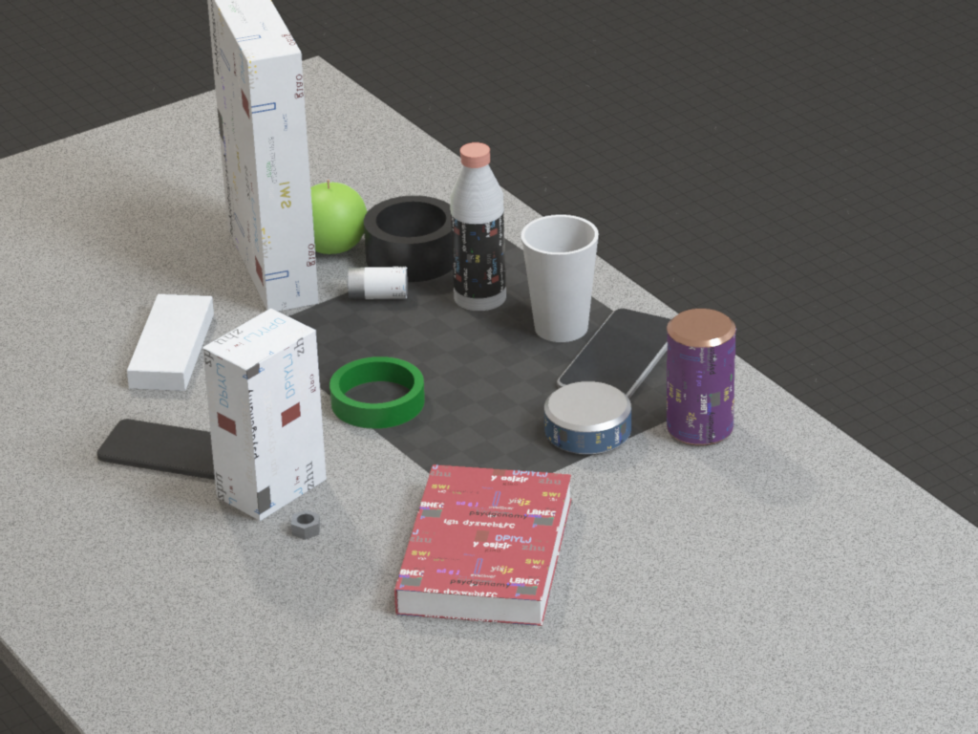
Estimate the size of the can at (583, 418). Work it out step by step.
Physical span ≈ 8.4 cm
Edge pixels: (544, 418), (630, 418)
Span in the image = 630 - 544 = 86 px
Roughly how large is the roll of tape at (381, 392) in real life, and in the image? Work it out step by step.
Physical span ≈ 9.3 cm
Edge pixels: (330, 395), (423, 390)
Span in the image = √((423 - 330)² + (395 - 390)²) = 93 px
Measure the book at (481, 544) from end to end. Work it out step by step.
Physical span ≈ 13.8 cm
Edge pixels: (410, 539), (558, 550)
Span in the image = √((558 - 410)² + (550 - 539)²) = 148 px
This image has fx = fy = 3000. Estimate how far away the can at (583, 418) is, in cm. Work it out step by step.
Depth = focal length · physical span / span in the image = 3000 · 8.4 / 86 = 293.0 cm
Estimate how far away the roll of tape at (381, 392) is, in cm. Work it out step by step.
Depth = focal length · physical span / span in the image = 3000 · 9.3 / 93 = 300.0 cm
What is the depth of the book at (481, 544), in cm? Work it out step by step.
Depth = focal length · physical span / span in the image = 3000 · 13.8 / 148 = 279.7 cm
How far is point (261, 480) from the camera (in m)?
2.824
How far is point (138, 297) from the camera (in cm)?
318.9
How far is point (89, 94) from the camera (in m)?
5.001
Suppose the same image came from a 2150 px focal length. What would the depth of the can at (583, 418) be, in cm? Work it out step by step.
Depth = focal length · physical span / span in the image = 2150 · 8.4 / 86 = 210.0 cm
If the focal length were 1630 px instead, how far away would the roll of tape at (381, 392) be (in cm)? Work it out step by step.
Depth = focal length · physical span / span in the image = 1630 · 9.3 / 93 = 163.0 cm
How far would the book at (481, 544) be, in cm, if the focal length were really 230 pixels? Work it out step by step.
Depth = focal length · physical span / span in the image = 230 · 13.8 / 148 = 21.4 cm
